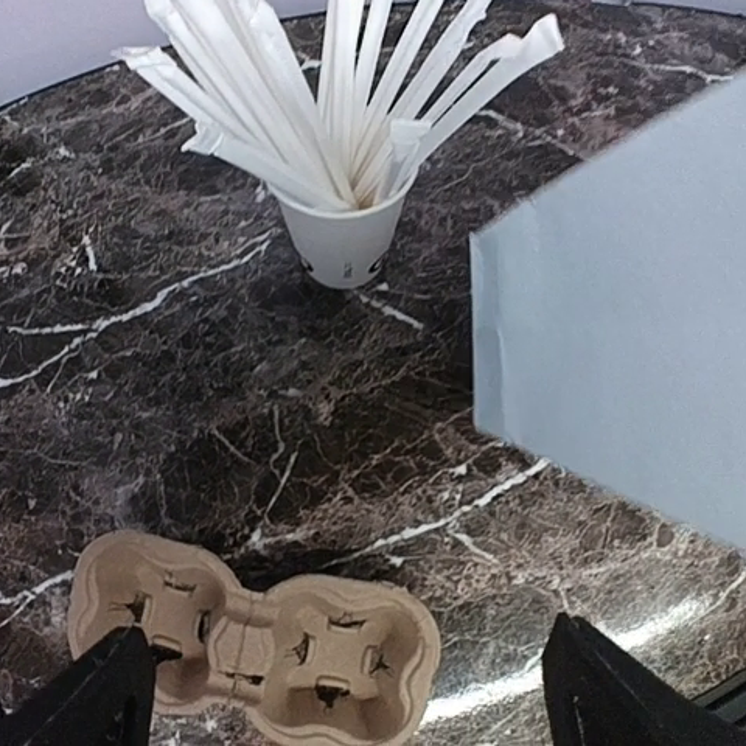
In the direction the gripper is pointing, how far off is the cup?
about 26 cm
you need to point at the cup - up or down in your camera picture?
up
